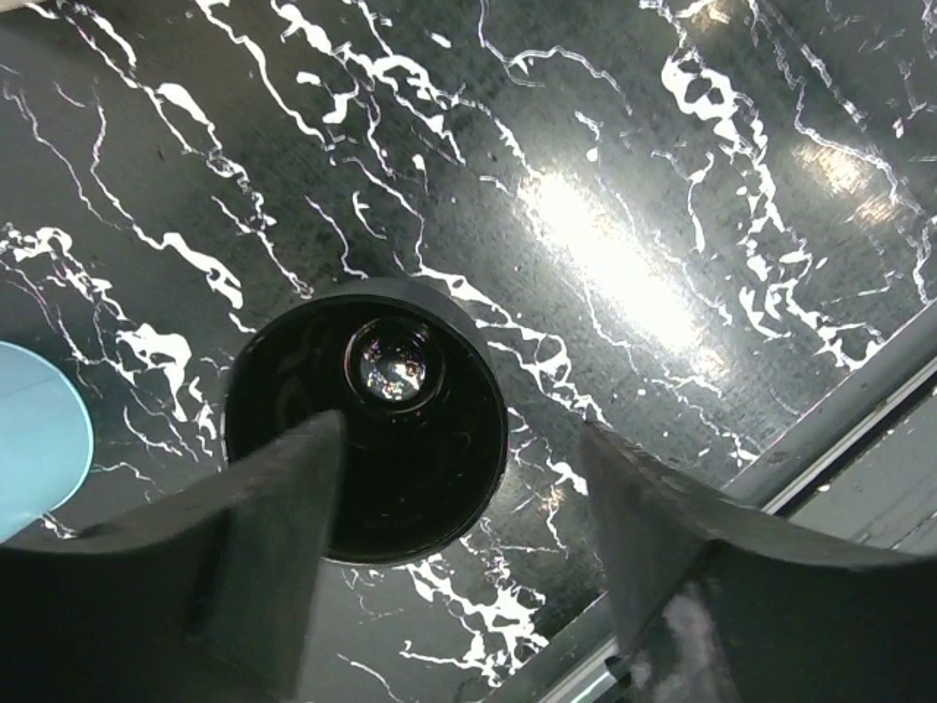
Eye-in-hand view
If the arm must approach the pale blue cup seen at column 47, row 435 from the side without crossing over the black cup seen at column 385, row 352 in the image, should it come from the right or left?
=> Left.
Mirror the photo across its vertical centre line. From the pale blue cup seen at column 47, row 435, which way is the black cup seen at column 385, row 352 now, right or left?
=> Left.
